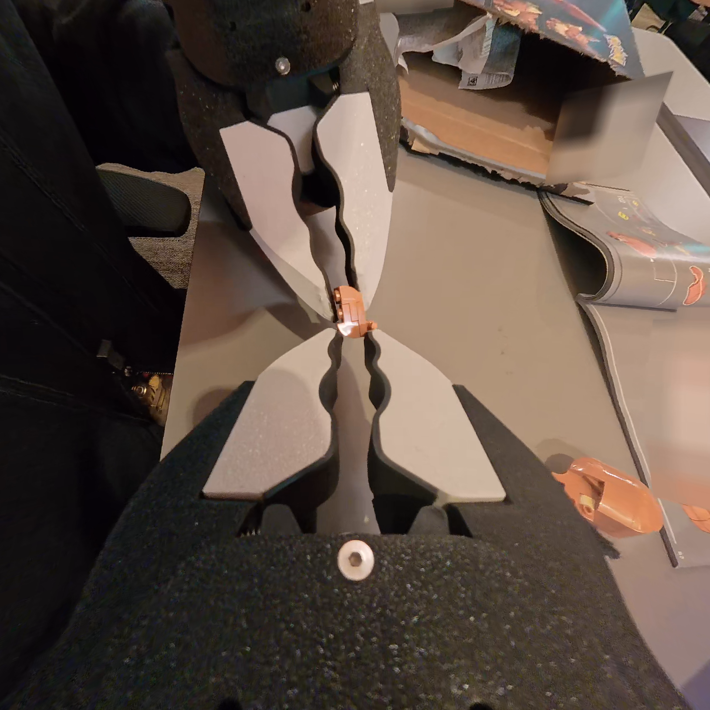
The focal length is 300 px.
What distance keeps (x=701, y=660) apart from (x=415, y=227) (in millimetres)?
328

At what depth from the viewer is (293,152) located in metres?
0.129

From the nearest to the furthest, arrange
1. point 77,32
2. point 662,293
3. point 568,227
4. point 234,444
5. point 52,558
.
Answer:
point 234,444, point 52,558, point 77,32, point 662,293, point 568,227

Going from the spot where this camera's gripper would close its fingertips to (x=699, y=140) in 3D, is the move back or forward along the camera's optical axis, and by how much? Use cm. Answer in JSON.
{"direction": "forward", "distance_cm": 27.4}

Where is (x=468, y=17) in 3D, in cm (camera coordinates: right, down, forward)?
(11.5, -34.2, 30.2)

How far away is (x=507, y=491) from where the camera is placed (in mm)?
65

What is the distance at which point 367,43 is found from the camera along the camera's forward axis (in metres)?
0.125

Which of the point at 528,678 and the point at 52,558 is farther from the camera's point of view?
the point at 52,558

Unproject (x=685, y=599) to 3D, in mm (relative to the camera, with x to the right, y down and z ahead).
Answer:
(197, 146, 178)

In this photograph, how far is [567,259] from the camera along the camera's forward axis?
0.905 feet

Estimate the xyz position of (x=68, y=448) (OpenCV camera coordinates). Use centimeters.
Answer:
(-12.8, 4.2, 13.3)

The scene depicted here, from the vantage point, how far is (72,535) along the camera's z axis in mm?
136

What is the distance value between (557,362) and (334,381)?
206mm

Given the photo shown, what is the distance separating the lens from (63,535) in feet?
0.429

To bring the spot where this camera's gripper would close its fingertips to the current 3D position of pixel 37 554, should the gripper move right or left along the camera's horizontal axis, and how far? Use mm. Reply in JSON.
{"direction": "left", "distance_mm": 128}

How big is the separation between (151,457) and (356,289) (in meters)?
0.163

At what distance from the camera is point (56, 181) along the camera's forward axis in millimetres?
140

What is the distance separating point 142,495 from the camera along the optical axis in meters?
0.062

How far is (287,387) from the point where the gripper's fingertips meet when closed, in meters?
0.059

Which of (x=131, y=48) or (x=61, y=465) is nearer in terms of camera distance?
(x=61, y=465)

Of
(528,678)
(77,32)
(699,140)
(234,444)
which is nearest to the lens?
(528,678)

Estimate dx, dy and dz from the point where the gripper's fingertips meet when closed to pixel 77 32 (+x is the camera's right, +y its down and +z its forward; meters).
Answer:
(-0.174, -0.193, 0.043)

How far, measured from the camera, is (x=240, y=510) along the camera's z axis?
2.37 inches

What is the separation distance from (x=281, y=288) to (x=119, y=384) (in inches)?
4.39

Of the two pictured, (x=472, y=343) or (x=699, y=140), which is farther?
(x=699, y=140)

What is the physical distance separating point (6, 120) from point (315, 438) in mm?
181

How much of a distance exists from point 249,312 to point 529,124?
0.395 metres
